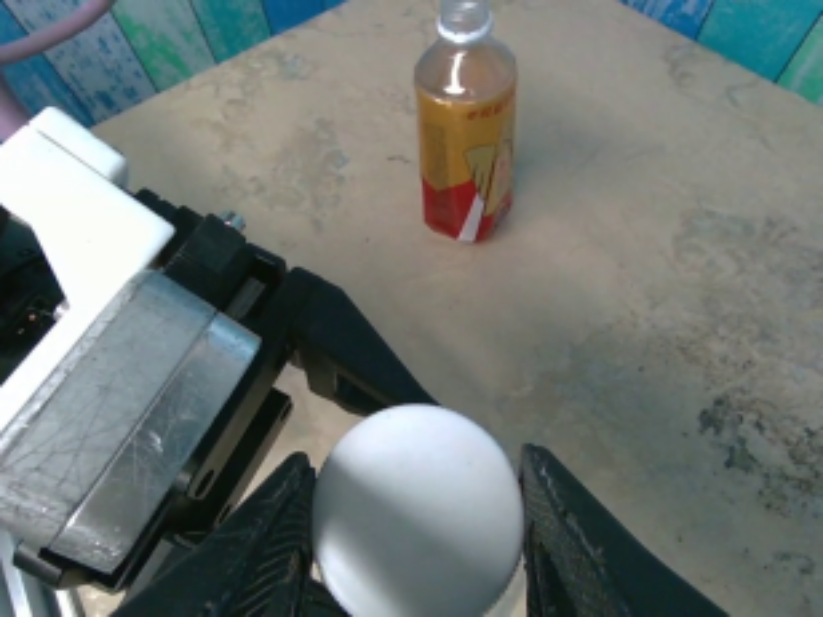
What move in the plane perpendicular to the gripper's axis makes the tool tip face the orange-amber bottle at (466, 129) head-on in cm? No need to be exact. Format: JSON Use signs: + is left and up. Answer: {"left_cm": -3, "up_cm": 3}
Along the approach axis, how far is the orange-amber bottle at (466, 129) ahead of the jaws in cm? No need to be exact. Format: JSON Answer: {"estimate_cm": 26}
